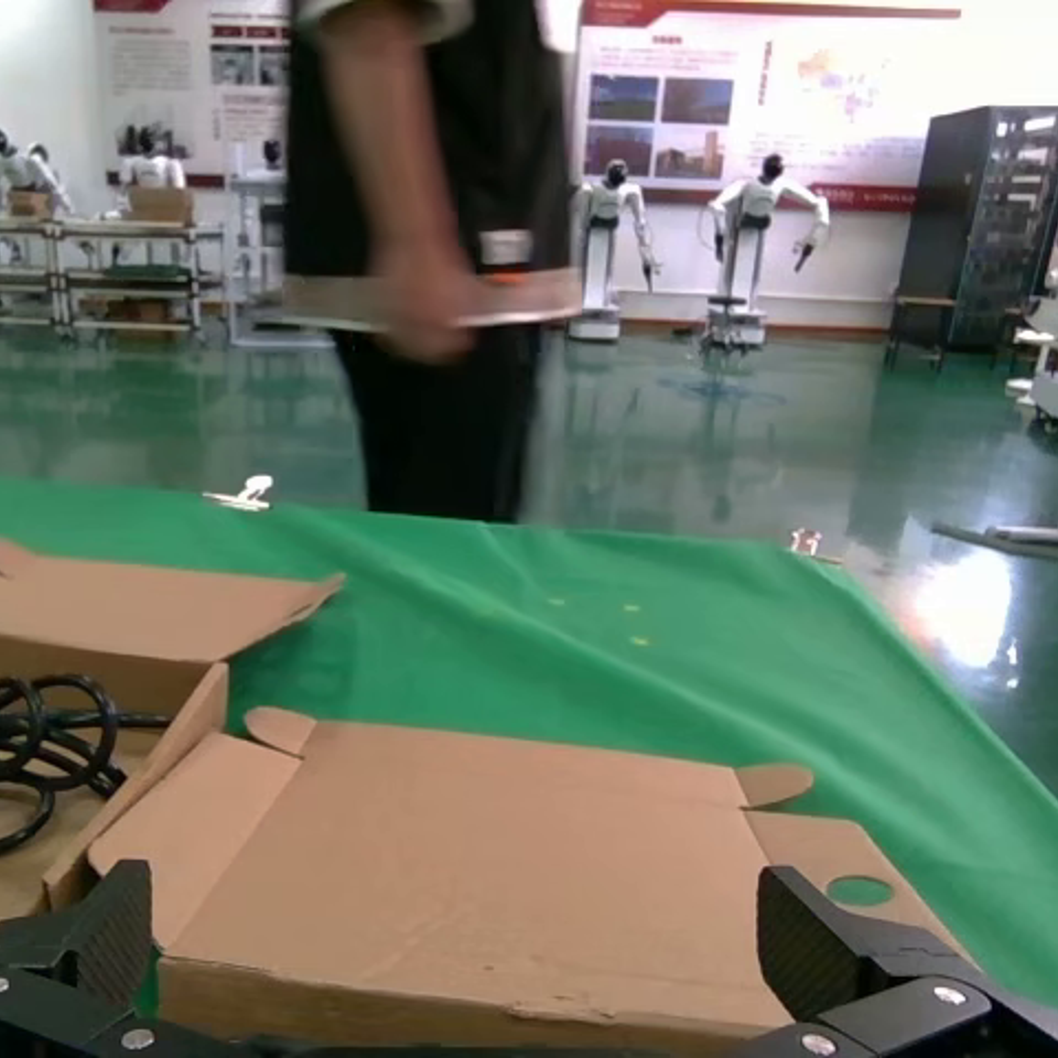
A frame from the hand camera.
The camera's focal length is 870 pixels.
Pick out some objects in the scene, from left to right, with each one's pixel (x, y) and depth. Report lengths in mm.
1. small brown box: [20, 203], 5596 mm
2. small brown box: [146, 203], 5607 mm
3. white humanoid robot: [148, 166], 5712 mm
4. small brown box: [155, 322], 5960 mm
5. wall poster: [212, 76], 5821 mm
6. open cardboard box: [322, 882], 355 mm
7. white humanoid robot: [598, 210], 5608 mm
8. wall poster: [693, 98], 5665 mm
9. white humanoid robot: [741, 214], 5426 mm

